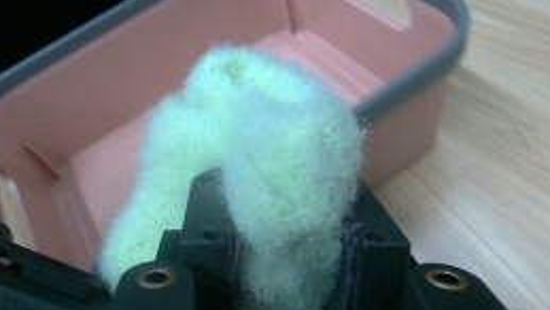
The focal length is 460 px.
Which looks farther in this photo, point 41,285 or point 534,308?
point 534,308

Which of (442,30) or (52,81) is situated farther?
(52,81)

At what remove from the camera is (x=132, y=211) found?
0.096 m

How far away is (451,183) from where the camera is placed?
0.285 meters

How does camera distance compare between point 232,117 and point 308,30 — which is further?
point 308,30

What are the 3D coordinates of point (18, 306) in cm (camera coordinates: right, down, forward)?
(-5.1, 3.0, 8.4)

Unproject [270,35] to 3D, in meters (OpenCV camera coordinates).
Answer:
(-0.005, -0.100, 0.397)

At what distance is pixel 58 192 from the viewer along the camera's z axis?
0.340 meters

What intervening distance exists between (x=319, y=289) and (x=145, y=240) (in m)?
0.037

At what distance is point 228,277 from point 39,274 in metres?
0.054

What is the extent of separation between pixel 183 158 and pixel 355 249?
39 mm

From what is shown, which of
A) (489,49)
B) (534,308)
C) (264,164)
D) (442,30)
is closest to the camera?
(264,164)

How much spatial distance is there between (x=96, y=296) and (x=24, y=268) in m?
0.022

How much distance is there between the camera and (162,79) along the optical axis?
36.6cm

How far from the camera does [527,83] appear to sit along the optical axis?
322 millimetres

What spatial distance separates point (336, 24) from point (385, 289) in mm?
302

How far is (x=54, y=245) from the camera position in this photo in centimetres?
27.8

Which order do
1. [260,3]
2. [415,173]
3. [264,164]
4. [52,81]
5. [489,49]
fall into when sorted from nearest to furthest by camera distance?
1. [264,164]
2. [415,173]
3. [52,81]
4. [489,49]
5. [260,3]

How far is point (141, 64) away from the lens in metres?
0.349

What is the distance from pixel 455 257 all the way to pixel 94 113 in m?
0.270

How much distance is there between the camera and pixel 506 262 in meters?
0.250

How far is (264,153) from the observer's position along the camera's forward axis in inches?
3.24

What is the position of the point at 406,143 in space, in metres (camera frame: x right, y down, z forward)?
(0.074, -0.006, 0.274)
